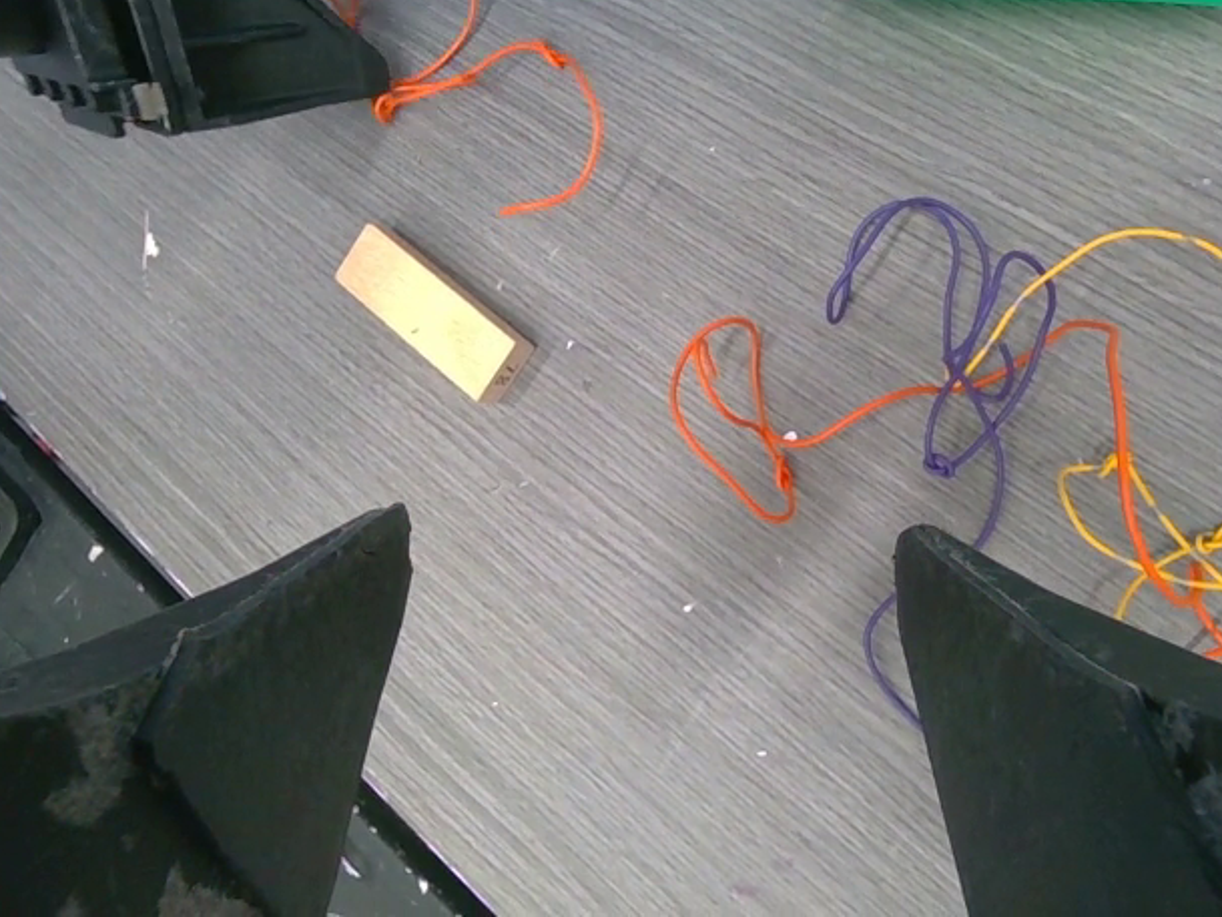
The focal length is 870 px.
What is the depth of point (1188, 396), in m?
0.23
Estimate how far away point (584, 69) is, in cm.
29.4
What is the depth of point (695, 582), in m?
0.28
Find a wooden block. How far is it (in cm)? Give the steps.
Pixel: (468, 344)
Opposite edges: (408, 342), (457, 284)
Apparent span = sqrt((457 - 408)**2 + (342 - 284)**2) = 76 px
True span ~ 2.6 cm
Depth = focal length * true span / apparent span = 870 * 2.6 / 76 = 29.8 cm
